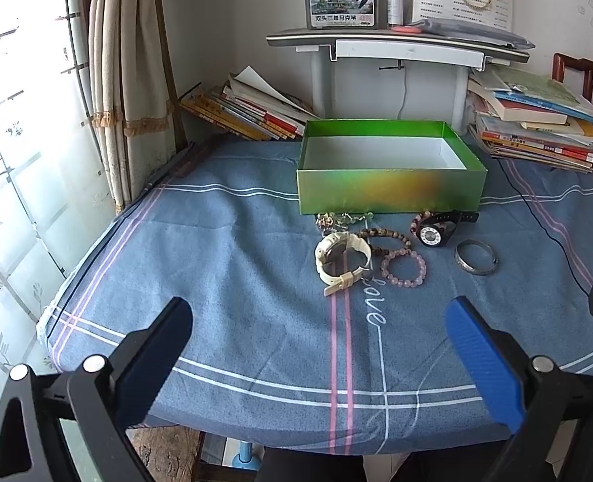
- What is the distance between the camera and the point at (x=389, y=49) in cm? Just the number.
= 39.3
- So which is further, the blue cloth seen at (x=376, y=304) or the open green box seen at (x=389, y=180)?
= open green box
- From the camera's point of view, how much farther is the point at (x=240, y=214) than the jewelry seen at (x=399, y=244) in cm? Just the number.
= 7.5
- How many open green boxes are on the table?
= There is one open green box on the table.
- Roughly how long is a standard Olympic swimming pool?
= An Olympic swimming pool is 50 metres long.
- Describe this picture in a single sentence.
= Two dark gripper jaws face a table covered in a blue striped cloth, where bracelets and watches lie in front of an open box, with stacks of books and papers behind.
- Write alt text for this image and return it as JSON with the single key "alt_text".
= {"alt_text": "Watches and bracelets beside an open green box on a blue tablecloth, seen from between a robot gripper's jaws"}
- If you measured straight from the open green box seen at (x=389, y=180) to the point at (x=441, y=253) with a ruler, what would you get in cm? Just the number.
= 11.9
